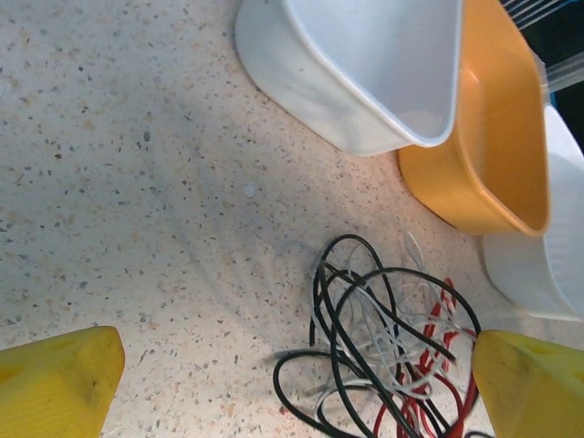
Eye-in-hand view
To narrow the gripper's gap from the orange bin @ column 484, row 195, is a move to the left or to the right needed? right
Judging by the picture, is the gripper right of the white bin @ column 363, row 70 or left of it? left
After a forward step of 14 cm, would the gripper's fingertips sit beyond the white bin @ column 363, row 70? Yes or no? no
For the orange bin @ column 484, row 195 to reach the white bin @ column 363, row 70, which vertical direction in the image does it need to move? up
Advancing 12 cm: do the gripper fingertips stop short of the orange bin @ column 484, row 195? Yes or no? yes
